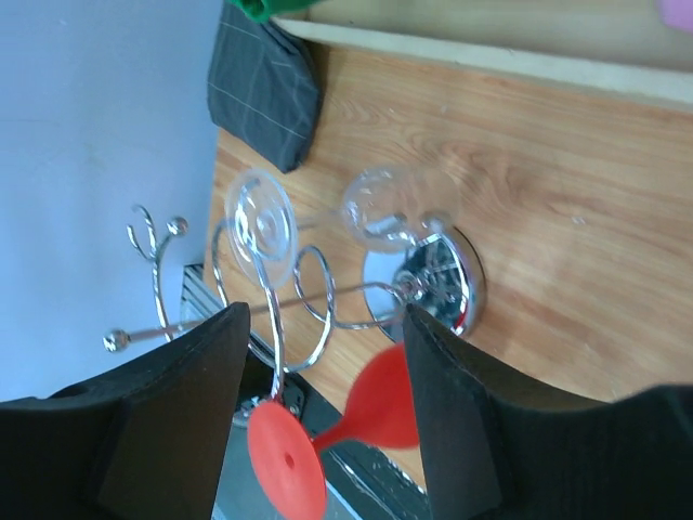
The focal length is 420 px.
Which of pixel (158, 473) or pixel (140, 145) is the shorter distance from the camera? Pixel (158, 473)
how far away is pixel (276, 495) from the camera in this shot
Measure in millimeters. 264 millimeters
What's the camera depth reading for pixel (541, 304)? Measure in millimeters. 370 millimeters
